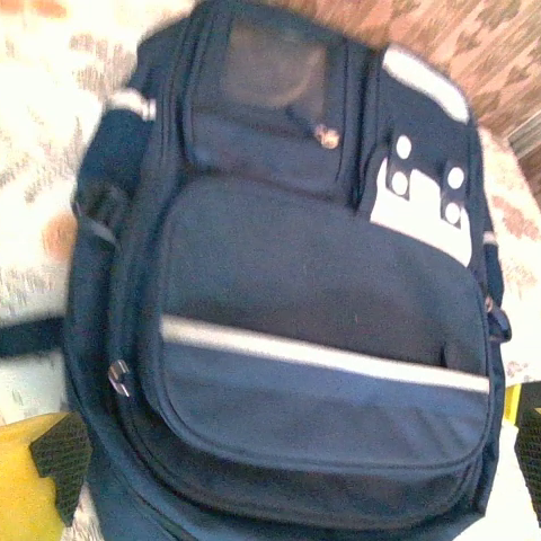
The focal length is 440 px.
The horizontal direction the black buckle located at [100, 203] must move in the image to reach the bag located at [285, 324] is right.
In the image, the dark strap located at [33, 337] is, relative to the bag located at [285, 324], on the left.
In this shot, the vertical image direction of the black buckle located at [100, 203] with respect to the dark strap located at [33, 337] is up.
